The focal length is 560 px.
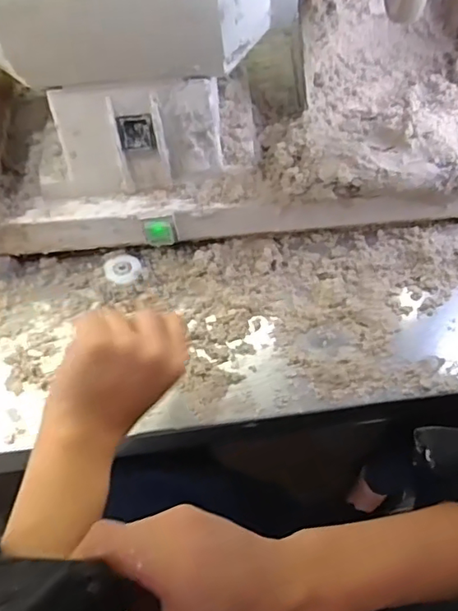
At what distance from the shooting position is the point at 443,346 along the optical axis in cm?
46.6

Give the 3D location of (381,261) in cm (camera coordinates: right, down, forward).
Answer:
(14.1, -4.0, 50.9)

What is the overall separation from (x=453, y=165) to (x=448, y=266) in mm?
95

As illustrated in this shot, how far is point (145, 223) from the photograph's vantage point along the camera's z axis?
0.50m

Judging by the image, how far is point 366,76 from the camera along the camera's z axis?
0.55 metres

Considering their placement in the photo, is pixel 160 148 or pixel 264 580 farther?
pixel 160 148

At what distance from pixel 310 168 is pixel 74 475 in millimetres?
302

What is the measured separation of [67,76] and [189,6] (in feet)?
0.36

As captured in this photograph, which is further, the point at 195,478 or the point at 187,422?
the point at 195,478

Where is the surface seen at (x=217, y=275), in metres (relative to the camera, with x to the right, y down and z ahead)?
(-0.009, -0.026, 0.518)

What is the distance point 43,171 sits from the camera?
0.50 metres

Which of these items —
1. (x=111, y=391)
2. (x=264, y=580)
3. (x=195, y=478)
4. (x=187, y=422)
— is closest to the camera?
(x=264, y=580)

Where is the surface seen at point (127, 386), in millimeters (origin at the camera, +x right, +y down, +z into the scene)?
(-63, 52, 355)

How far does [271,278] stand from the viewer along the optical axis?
51.8 cm

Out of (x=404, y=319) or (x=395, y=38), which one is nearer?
(x=404, y=319)

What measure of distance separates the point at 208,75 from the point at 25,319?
263mm

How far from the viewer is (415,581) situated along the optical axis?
275mm

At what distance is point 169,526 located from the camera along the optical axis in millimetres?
247

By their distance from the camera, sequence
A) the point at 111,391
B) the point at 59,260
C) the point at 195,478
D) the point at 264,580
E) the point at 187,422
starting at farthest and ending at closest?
the point at 195,478 > the point at 59,260 > the point at 187,422 > the point at 111,391 > the point at 264,580

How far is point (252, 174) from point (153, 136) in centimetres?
8.7

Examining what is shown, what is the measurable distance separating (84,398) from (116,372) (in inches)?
0.97

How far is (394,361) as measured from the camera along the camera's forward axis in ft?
1.52

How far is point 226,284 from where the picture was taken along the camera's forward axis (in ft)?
1.69
